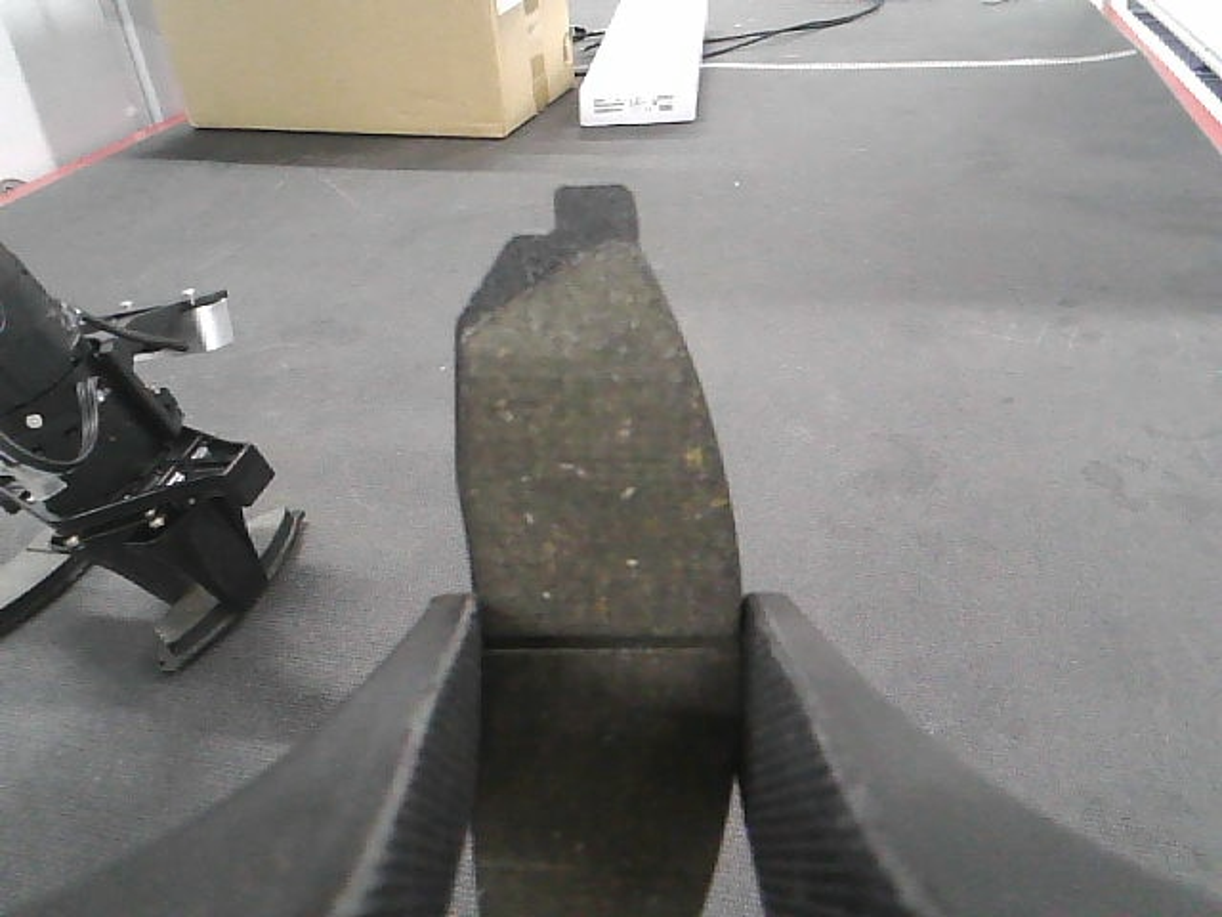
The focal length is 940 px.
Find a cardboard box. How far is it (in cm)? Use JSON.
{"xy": [455, 67], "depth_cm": 111.0}
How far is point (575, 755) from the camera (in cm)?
12.0
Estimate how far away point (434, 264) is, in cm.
83.6
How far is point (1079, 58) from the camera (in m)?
1.253
